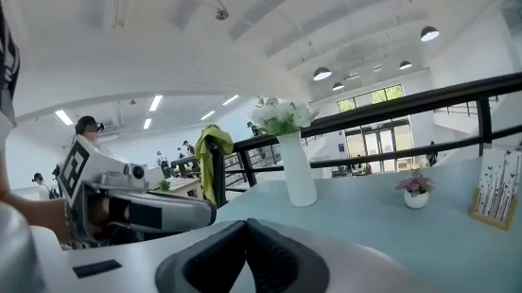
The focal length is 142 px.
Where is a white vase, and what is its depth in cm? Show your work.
Pixel: (299, 167)
Edges: (284, 173), (309, 167)
Size in pixels = sqrt((309 - 284)**2 + (173 - 167)**2) = 26 px
True size ~ 8.3 cm
Depth = focal length * true size / size in pixels = 142 * 8.3 / 26 = 45.3 cm
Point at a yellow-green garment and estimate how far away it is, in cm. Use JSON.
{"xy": [206, 162], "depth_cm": 95.8}
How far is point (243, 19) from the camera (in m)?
2.433
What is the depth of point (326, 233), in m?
0.274
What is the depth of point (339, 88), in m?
4.911
